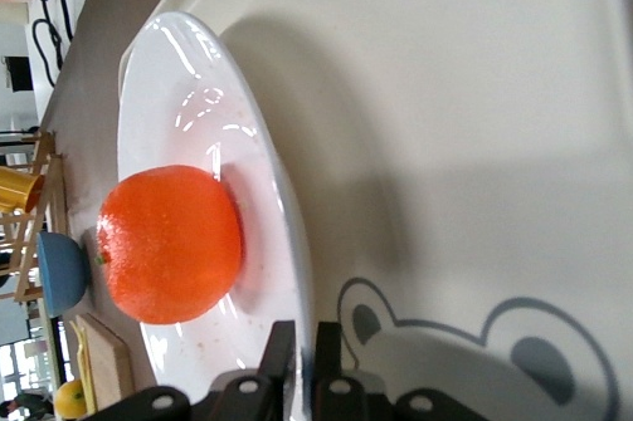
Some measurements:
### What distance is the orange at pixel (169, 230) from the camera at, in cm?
19.6 centimeters

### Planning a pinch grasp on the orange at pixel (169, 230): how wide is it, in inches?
2.2 inches

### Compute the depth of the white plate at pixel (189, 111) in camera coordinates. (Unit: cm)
23.3 centimeters

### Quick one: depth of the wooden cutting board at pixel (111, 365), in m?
0.581 meters

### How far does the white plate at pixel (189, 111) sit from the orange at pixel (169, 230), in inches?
2.6 inches

